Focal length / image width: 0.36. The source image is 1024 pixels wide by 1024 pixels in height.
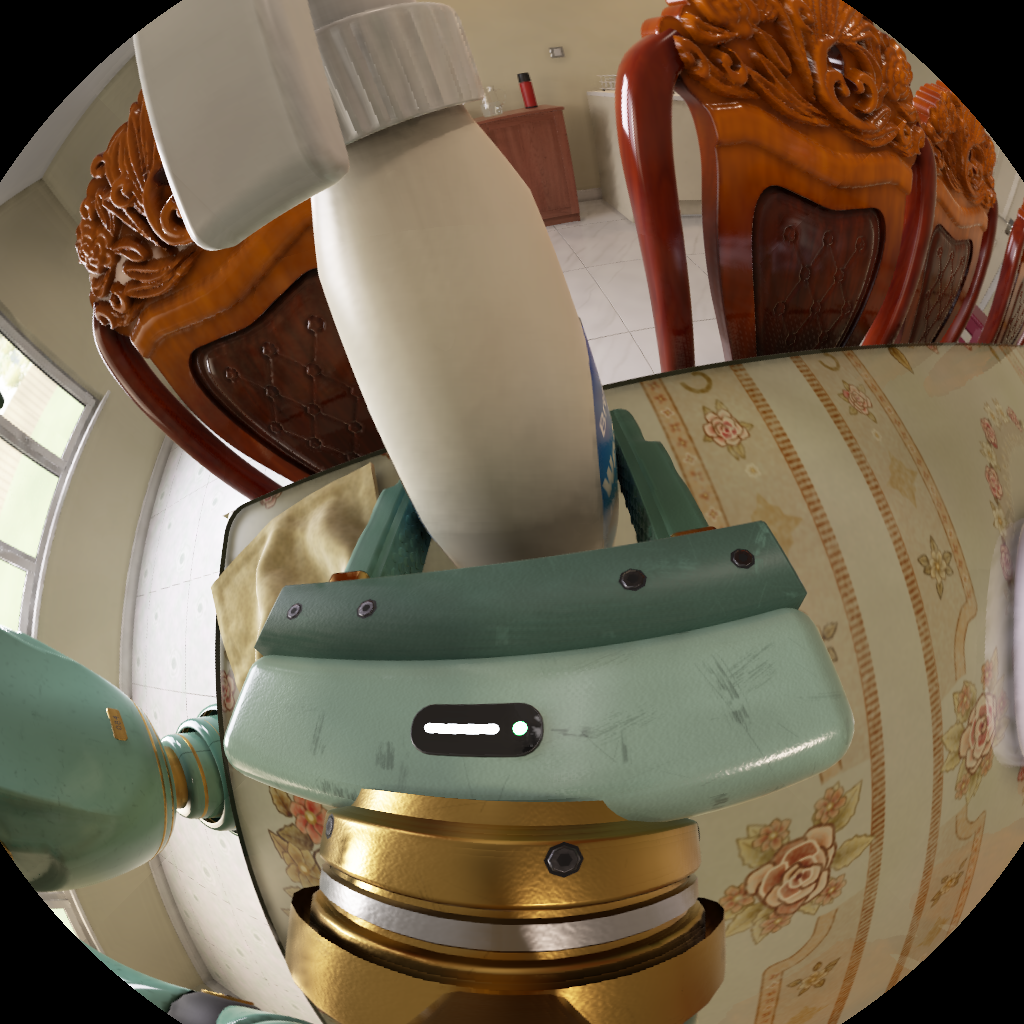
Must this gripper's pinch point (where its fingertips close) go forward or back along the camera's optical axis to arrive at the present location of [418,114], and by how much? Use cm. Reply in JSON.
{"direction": "back", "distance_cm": 12.5}

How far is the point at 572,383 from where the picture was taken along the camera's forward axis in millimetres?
66

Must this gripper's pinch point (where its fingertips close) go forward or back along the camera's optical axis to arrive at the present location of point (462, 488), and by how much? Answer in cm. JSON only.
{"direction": "back", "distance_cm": 8.2}

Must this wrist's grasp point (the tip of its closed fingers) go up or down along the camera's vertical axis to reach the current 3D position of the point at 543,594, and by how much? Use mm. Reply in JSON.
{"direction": "down", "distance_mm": 41}

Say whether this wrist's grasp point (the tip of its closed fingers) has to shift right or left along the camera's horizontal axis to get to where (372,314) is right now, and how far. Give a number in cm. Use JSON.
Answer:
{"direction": "left", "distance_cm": 2.4}

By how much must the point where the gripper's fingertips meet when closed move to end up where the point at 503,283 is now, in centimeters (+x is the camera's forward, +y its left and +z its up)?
(-10.4, 0.5, 0.6)

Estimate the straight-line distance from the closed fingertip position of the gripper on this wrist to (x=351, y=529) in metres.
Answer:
0.193

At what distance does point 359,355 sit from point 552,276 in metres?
0.035

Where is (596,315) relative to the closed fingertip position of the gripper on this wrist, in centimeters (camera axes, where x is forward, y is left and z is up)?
(127.8, -36.8, 83.8)

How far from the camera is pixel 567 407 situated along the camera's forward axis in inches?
2.62

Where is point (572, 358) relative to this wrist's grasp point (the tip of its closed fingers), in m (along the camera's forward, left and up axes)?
(-0.086, -0.007, 0.002)

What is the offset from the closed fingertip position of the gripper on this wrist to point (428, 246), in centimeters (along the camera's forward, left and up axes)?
(-11.1, 1.5, 0.9)

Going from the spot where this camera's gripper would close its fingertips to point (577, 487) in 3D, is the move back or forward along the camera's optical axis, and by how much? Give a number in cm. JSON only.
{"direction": "back", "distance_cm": 7.0}

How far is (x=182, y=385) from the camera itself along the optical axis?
277 mm

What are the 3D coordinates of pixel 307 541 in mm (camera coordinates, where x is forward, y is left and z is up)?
(293, 183, -26)

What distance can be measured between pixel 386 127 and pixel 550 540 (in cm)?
8.5

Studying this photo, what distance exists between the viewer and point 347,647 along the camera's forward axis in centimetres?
6.0

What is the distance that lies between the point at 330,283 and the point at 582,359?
5.0 centimetres

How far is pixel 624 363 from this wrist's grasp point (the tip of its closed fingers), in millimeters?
1328

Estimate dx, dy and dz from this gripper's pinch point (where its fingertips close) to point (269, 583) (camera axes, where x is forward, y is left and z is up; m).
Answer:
(0.117, 0.215, -0.089)
